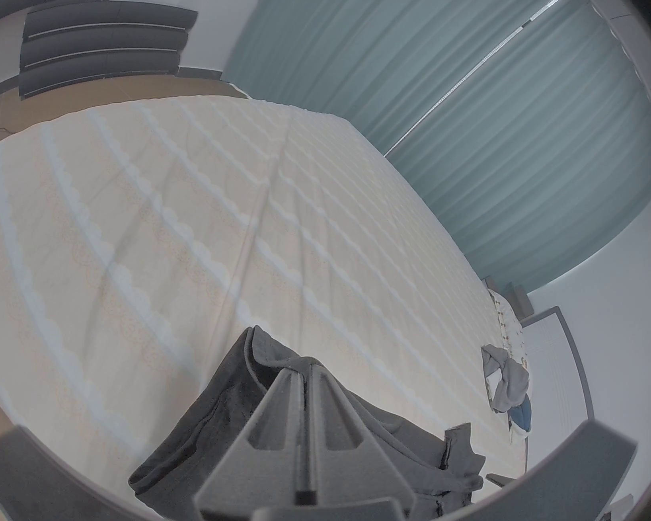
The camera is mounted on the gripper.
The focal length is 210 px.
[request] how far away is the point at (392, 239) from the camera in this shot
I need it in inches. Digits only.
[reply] 19.9
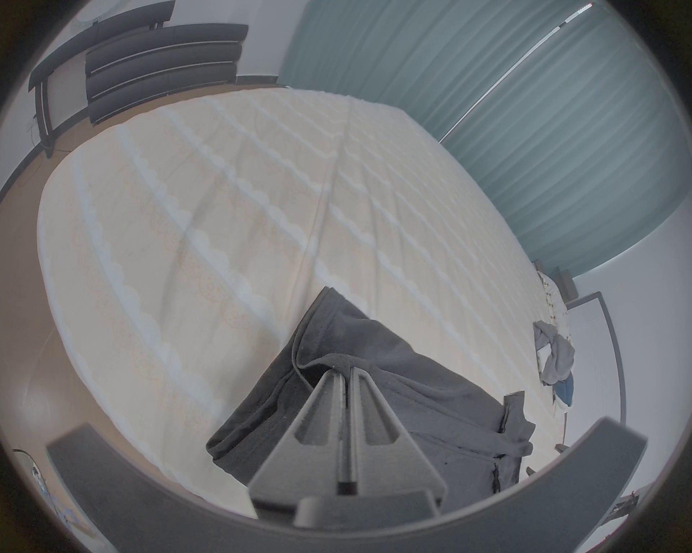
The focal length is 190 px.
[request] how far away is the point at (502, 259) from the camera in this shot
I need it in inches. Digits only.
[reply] 20.4
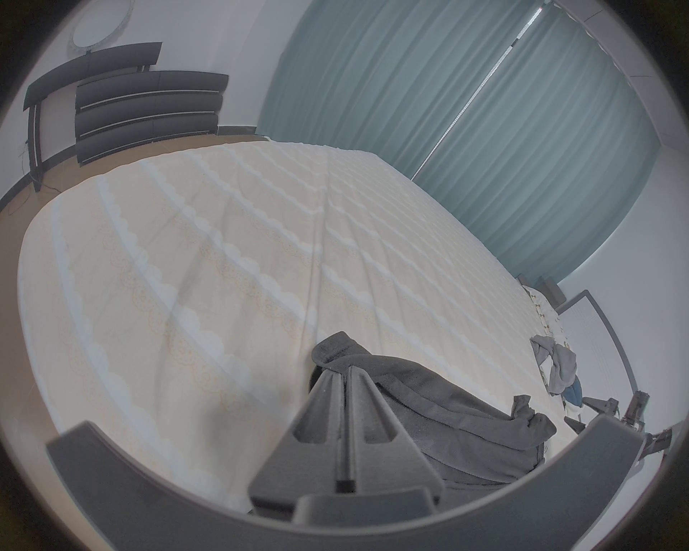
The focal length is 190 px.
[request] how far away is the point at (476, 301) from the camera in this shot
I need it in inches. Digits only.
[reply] 15.6
